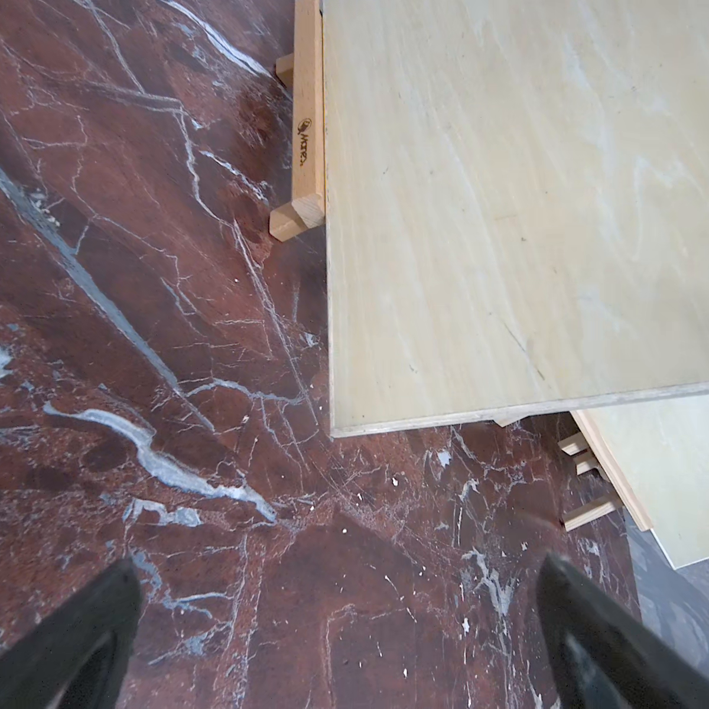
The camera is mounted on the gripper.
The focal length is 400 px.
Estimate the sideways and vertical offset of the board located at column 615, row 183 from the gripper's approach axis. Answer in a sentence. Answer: To center the board located at column 615, row 183 on the tool axis, the gripper moves 0.128 meters right and 0.071 meters up.
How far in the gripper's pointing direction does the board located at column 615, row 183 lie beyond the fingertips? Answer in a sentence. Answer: Ignoring sideways offset, the board located at column 615, row 183 is ahead of the fingertips along the tool axis by 0.132 meters.
